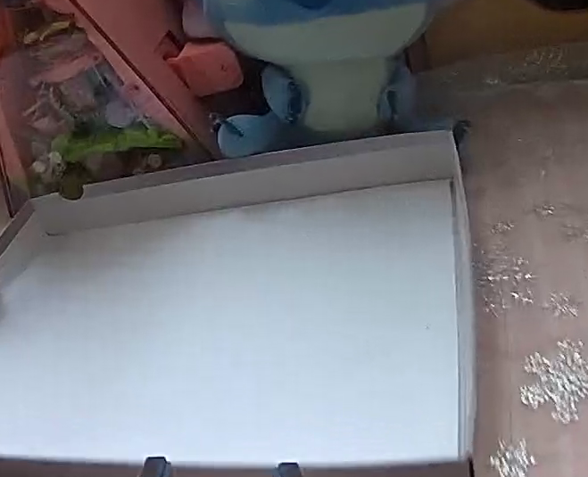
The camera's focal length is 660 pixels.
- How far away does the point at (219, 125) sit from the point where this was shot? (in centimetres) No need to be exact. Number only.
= 43
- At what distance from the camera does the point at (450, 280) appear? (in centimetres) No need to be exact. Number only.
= 33
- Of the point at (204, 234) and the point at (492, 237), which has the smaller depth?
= point at (492, 237)
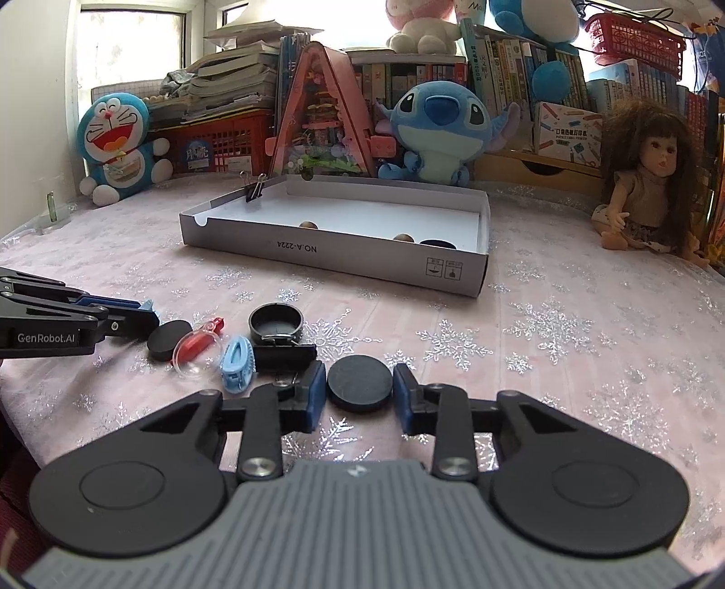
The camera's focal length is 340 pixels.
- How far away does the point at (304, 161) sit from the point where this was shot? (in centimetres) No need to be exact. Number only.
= 50
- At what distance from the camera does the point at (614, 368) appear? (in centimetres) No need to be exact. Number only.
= 17
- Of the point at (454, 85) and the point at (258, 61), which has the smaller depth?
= point at (454, 85)
